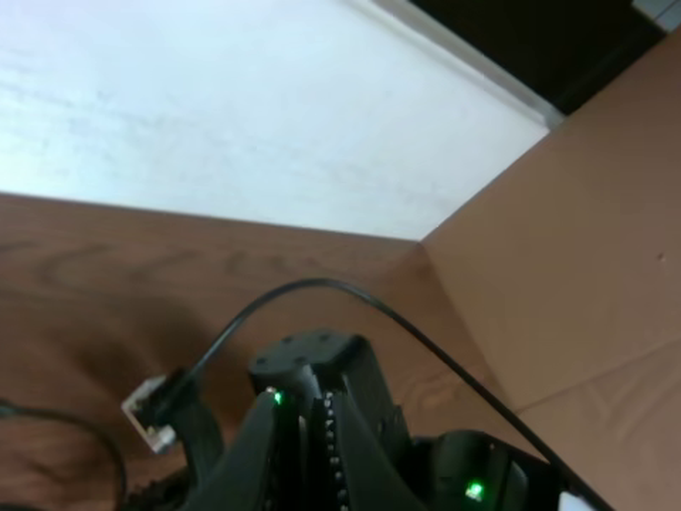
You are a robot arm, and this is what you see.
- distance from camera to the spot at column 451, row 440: 26.1 centimetres.
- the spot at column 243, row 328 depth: 60.2 centimetres.
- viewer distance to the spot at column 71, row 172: 50.4 centimetres.
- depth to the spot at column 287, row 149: 63.3 centimetres.
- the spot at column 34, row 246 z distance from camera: 47.5 centimetres.
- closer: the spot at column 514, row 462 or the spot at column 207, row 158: The spot at column 514, row 462.
